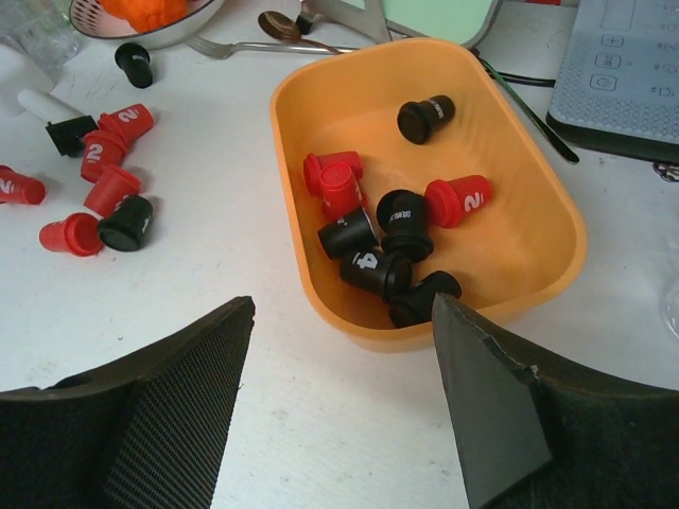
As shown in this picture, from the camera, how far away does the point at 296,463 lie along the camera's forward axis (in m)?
0.249

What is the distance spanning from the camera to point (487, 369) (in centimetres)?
9.3

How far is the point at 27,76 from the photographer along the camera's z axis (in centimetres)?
46.2

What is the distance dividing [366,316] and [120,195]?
24.1 cm

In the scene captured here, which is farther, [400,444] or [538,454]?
[400,444]

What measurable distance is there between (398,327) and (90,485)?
217mm

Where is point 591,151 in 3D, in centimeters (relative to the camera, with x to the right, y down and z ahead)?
(20.4, -8.7, 33.8)

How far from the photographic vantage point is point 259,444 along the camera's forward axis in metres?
0.257

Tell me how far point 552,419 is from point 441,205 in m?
0.242

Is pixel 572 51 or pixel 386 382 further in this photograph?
pixel 572 51

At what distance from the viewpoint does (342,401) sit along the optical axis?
0.264m

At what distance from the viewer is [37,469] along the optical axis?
0.173ft

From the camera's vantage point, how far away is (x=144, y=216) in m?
0.345

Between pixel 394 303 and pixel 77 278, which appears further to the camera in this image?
pixel 77 278

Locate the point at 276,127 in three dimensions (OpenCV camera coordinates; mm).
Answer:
(-49, -95, 305)

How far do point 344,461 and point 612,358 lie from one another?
0.177 metres

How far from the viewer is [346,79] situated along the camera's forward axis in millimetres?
350
